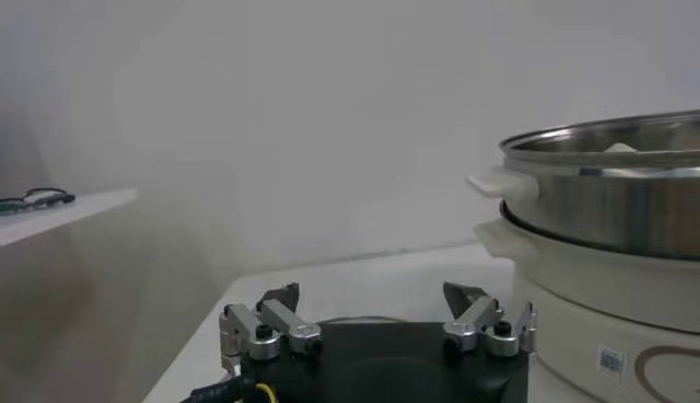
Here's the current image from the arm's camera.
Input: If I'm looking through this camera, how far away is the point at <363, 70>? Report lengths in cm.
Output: about 63.6 cm
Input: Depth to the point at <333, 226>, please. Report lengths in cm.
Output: about 70.5 cm
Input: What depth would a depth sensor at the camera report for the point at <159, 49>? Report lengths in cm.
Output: about 63.2 cm
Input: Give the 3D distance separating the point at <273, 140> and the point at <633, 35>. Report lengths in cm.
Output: about 65.5 cm
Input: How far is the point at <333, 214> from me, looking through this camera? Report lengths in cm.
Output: about 70.0 cm
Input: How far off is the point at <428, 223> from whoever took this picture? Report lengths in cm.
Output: about 70.2 cm
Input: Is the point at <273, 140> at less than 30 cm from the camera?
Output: no
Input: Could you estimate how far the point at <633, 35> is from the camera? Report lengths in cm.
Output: about 61.1 cm
